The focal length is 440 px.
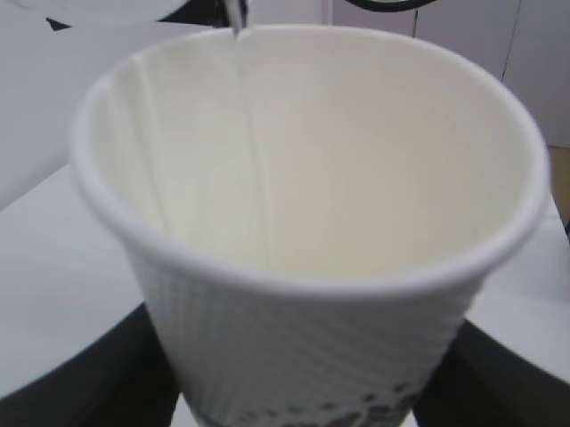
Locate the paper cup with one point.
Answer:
[307, 348]

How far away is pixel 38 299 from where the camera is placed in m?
0.378

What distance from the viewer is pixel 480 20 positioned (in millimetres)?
1423

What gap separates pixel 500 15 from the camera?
1411 millimetres

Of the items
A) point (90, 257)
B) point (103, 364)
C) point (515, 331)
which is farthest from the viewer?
point (90, 257)

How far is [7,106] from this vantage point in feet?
1.619

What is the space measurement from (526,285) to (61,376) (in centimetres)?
37.8

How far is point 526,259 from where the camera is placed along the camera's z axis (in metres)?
0.388

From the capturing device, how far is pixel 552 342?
31.6cm

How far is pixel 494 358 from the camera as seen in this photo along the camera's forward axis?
7.6 centimetres

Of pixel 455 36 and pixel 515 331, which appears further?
pixel 455 36

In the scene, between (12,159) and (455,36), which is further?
(455,36)

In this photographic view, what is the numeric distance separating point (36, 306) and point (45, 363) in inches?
2.60

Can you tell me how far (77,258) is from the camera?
16.58 inches

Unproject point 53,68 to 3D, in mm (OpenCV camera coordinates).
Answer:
(-283, -159, 541)

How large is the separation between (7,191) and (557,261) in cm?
57.7

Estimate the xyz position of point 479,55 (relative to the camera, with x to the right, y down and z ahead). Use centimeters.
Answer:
(63.6, -47.0, 144.6)

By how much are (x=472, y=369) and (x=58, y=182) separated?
56.6 cm
